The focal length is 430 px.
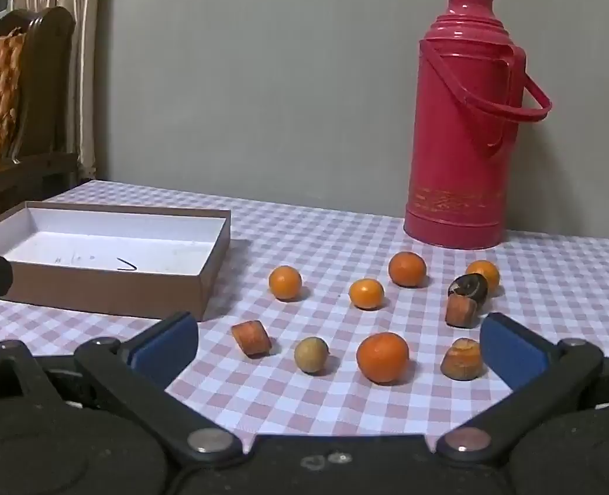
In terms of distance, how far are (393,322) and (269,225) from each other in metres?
0.313

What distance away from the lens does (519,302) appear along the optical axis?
1.405 feet

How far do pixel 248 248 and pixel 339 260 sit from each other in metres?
0.120

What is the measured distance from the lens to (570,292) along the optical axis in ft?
1.470

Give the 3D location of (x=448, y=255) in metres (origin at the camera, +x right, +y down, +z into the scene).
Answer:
(0.192, 0.013, 0.561)

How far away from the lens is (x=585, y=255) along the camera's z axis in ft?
1.808

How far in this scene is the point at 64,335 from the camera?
1.130ft

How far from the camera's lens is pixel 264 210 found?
0.734m

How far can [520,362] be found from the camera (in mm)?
99

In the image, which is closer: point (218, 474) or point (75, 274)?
point (218, 474)

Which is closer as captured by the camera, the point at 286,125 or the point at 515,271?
the point at 515,271

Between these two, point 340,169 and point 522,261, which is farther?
point 340,169

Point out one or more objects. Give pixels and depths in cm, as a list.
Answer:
- checked desk (585,301): 42.2 cm
- shallow cardboard box (105,283): 37.5 cm
- red thermos (459,143): 54.0 cm

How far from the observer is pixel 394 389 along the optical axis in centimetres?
30.6

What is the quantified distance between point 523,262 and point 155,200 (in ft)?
2.049

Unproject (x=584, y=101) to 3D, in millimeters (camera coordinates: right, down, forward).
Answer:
(464, -237, 587)

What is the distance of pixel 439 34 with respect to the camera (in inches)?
20.58

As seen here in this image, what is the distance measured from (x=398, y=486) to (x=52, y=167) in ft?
3.144
